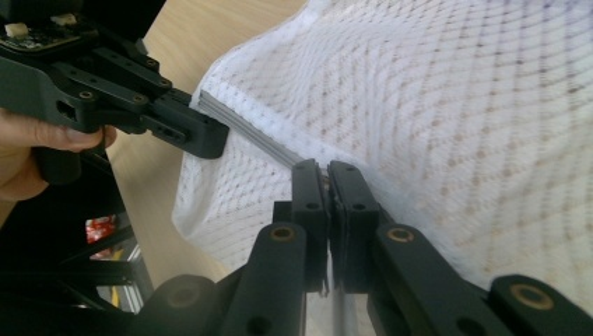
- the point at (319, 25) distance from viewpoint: 173mm
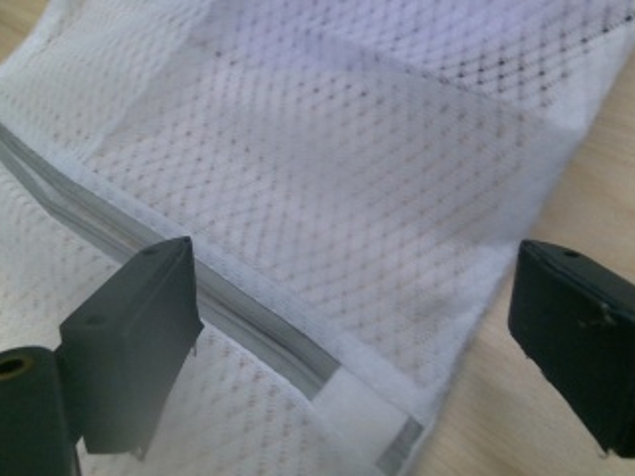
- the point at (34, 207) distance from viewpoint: 185mm
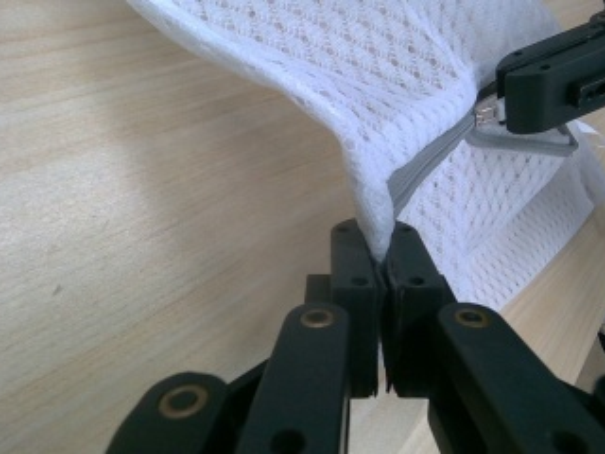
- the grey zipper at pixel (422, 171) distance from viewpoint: 126mm
